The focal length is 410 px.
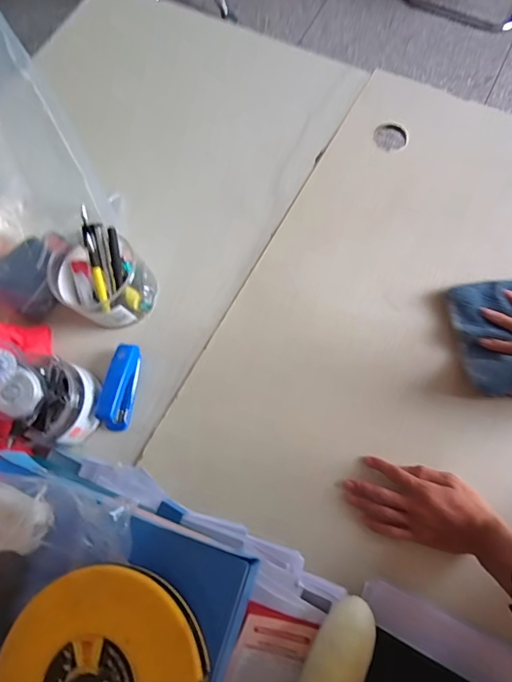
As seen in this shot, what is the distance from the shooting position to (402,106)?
69.9 centimetres

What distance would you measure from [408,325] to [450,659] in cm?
41.4

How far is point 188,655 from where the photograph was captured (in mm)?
335

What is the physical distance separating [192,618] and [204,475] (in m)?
0.207

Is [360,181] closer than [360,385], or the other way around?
[360,385]

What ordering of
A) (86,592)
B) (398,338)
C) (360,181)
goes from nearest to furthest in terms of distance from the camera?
(86,592) → (398,338) → (360,181)

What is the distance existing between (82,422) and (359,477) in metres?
0.375

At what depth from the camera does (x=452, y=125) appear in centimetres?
70.5

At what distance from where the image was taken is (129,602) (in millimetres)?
359

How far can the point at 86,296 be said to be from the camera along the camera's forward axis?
64.3 cm

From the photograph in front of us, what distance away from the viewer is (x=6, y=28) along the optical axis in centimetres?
45.6

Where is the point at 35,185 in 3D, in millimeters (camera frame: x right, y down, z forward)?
(-326, -232, 668)

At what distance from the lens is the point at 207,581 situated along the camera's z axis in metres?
0.407

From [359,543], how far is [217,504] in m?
0.192

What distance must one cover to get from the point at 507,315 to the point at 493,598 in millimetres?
363

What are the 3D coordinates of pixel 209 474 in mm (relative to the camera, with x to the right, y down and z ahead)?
(-58, 182, 553)

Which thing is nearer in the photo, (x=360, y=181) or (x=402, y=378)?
(x=402, y=378)

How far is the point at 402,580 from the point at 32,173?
0.764 meters

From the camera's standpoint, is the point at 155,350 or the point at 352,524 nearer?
the point at 352,524

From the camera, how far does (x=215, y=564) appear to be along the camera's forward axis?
41.9 cm

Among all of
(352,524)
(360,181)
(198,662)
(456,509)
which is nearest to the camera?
(198,662)

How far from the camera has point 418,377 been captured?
553mm

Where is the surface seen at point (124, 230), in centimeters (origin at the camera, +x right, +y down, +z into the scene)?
(-21.0, -18.0, 70.8)
